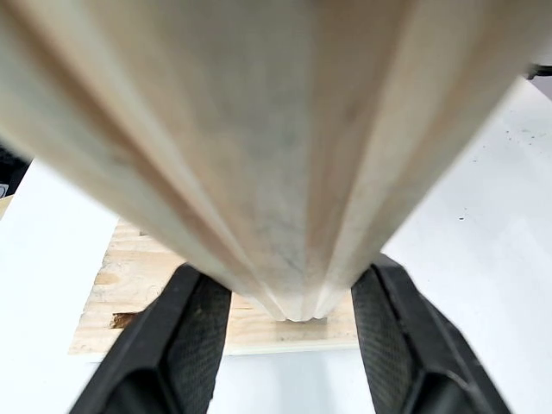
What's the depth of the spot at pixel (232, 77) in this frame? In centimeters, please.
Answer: 3.2 cm
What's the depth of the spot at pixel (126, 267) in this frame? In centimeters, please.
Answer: 16.6 cm
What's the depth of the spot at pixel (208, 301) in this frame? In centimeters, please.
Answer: 7.0 cm
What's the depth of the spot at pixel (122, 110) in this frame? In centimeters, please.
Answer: 3.8 cm
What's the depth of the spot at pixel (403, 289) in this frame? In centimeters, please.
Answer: 6.5 cm
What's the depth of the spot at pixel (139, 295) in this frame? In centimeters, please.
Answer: 15.3 cm
